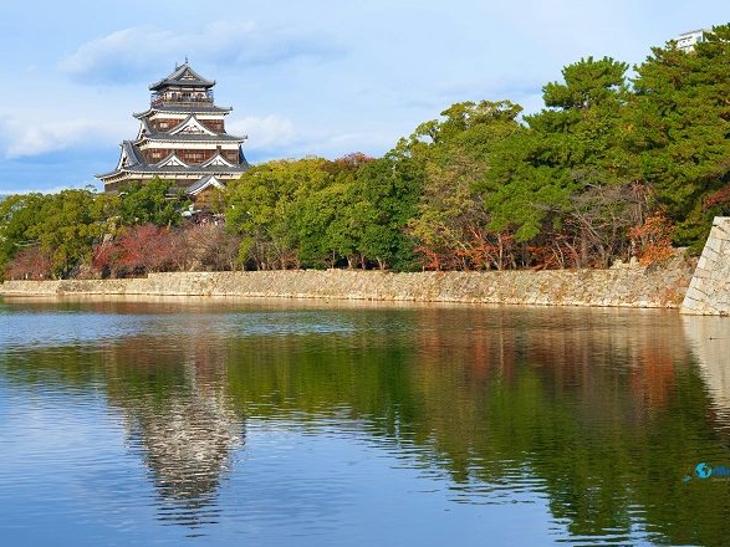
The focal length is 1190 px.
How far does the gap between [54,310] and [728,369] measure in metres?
41.4

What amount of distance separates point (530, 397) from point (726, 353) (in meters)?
7.81

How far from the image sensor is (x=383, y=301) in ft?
201

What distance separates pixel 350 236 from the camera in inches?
2539

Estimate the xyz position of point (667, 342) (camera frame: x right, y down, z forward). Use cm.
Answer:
(703, 160, 2778)

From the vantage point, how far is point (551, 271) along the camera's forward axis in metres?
51.0

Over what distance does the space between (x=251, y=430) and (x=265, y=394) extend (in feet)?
12.4

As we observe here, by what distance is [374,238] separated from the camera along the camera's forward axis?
61.2 metres

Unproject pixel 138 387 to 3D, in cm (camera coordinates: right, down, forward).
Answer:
(-396, 199, 2080)

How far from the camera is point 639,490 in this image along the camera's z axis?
38.6 feet

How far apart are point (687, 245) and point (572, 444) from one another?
31935 mm

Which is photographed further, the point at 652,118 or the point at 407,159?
the point at 407,159

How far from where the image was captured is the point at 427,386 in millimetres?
20200

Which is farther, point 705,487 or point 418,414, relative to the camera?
point 418,414

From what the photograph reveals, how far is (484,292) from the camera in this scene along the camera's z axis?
54.8 m

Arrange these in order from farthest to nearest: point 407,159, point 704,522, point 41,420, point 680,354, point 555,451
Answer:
point 407,159 > point 680,354 > point 41,420 > point 555,451 > point 704,522

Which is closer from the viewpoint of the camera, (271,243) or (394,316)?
(394,316)

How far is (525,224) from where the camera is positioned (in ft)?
164

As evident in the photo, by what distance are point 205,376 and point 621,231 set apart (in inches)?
1220

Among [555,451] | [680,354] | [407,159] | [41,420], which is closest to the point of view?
[555,451]

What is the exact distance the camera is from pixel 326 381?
21369mm

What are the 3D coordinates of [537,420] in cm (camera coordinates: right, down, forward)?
(232, 198, 1603)

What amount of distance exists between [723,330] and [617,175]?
654 inches
